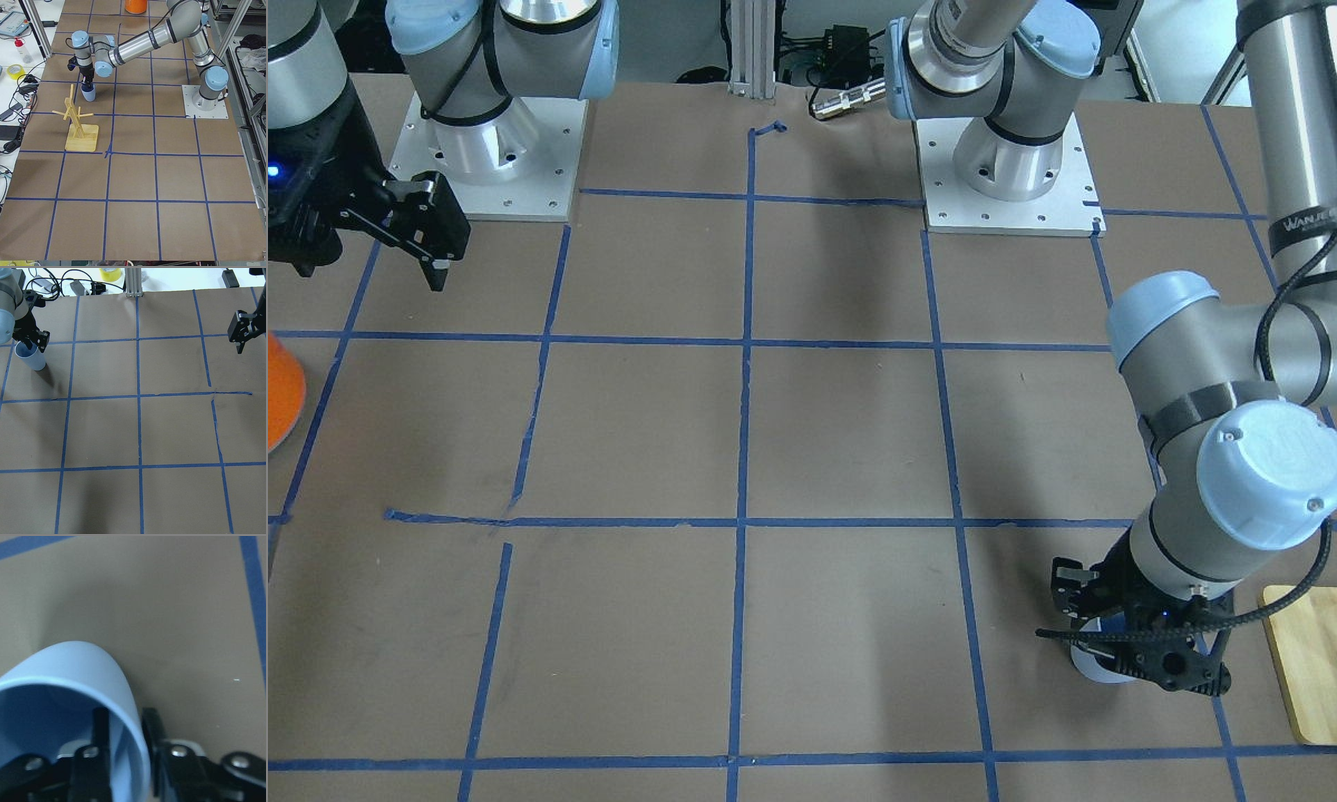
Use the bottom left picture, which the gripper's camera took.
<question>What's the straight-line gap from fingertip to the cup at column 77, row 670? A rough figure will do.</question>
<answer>About 5 cm.</answer>
